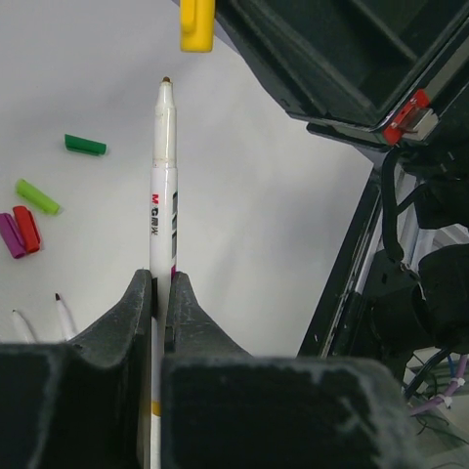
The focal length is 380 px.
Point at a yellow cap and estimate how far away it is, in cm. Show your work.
Pixel: (198, 31)
Edge pixels: (181, 25), (213, 25)
Size in the image = 213 - 181 = 32 px
Actual size ≈ 1.0 cm
Depth = focal length × actual size / size in the image = 380 × 1.0 / 32 = 11.9 cm
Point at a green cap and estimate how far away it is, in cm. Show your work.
Pixel: (27, 191)
Edge pixels: (17, 184), (58, 212)
Size in the image = √((58 - 17)² + (212 - 184)²) = 50 px
Actual size ≈ 4.4 cm
Depth = focal length × actual size / size in the image = 380 × 4.4 / 50 = 33.4 cm
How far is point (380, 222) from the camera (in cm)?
51.7
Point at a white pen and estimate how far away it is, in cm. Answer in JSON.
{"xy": [164, 178], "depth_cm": 13.4}
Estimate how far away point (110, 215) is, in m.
0.366
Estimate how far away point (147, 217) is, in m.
0.380
